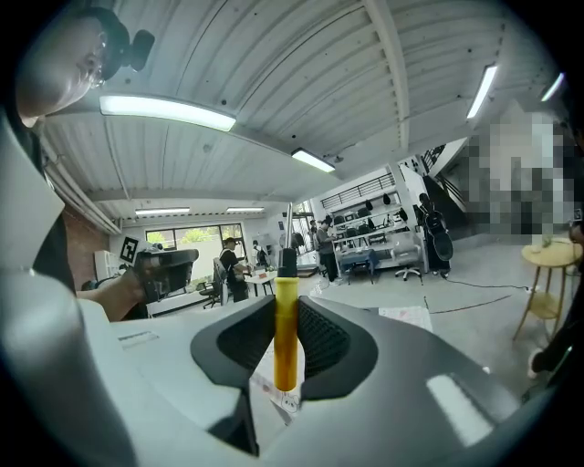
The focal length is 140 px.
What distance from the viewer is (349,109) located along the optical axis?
1466mm

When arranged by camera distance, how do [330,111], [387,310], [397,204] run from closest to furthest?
[387,310], [330,111], [397,204]

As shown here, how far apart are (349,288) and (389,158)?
3207 millimetres

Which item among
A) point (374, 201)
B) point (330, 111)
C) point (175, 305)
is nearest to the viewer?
point (330, 111)

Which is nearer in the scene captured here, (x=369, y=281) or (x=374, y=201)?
(x=369, y=281)

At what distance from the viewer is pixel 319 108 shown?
140.9 centimetres

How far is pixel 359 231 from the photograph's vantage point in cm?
318.4

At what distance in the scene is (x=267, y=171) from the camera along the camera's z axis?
281.7 centimetres

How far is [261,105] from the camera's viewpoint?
122.9cm

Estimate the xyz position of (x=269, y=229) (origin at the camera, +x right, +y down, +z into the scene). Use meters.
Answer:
(-0.832, -0.043, 6.116)

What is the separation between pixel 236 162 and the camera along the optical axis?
2.202 metres

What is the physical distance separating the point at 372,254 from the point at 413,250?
0.844 metres

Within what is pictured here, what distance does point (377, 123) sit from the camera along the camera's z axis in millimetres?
1755

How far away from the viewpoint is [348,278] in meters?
3.032

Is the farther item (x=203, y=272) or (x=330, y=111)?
(x=203, y=272)

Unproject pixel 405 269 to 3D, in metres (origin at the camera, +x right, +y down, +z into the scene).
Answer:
(2.289, 0.766, 2.167)

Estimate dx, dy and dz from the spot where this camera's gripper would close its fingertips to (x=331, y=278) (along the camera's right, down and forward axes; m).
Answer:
(1.108, 1.176, 3.207)

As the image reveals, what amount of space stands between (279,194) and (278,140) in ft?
8.126

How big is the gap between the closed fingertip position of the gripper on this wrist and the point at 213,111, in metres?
1.464

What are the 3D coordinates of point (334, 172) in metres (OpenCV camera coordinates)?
(1.220, -1.522, 3.397)

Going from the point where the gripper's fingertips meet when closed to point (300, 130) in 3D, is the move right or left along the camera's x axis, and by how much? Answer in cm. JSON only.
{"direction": "right", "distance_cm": 19.2}

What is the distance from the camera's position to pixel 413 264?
231.3cm

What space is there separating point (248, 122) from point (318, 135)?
1.140 metres

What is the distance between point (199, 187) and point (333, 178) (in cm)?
344.1

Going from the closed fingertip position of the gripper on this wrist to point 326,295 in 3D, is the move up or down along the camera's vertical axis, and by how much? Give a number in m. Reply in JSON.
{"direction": "down", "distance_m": 1.311}

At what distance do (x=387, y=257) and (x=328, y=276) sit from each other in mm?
1663

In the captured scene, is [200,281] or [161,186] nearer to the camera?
[161,186]
